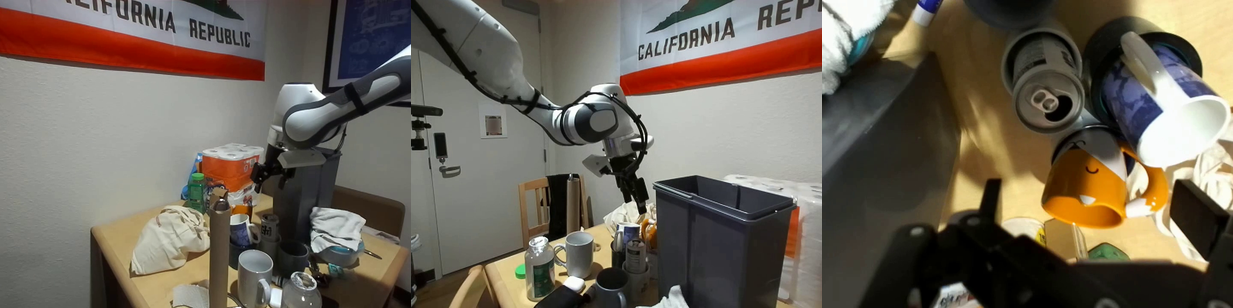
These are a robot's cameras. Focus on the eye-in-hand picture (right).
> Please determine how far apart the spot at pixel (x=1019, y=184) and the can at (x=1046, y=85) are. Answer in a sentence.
Going straight from the spot at pixel (x=1019, y=184) to the can at (x=1046, y=85) covers 29.0 centimetres.
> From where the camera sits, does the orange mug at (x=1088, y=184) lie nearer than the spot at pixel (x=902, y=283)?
nope
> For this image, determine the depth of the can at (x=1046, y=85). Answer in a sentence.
The can at (x=1046, y=85) has a depth from the camera of 21.5 centimetres.
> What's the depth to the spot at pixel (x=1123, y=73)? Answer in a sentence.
The spot at pixel (x=1123, y=73) lies at roughly 27.7 centimetres from the camera.
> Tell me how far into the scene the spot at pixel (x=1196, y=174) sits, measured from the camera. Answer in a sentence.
The distance from the camera to the spot at pixel (x=1196, y=174) is 39.3 centimetres.
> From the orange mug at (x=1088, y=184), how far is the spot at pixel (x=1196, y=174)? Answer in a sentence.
Going straight from the orange mug at (x=1088, y=184) to the spot at pixel (x=1196, y=174) covers 18.3 centimetres.
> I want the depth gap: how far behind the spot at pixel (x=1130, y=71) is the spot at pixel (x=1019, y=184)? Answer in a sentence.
The camera's distance to the spot at pixel (x=1019, y=184) is greater than its distance to the spot at pixel (x=1130, y=71) by 21.6 centimetres.
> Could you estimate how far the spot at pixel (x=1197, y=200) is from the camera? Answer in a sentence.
The spot at pixel (x=1197, y=200) sits 13.5 centimetres from the camera.
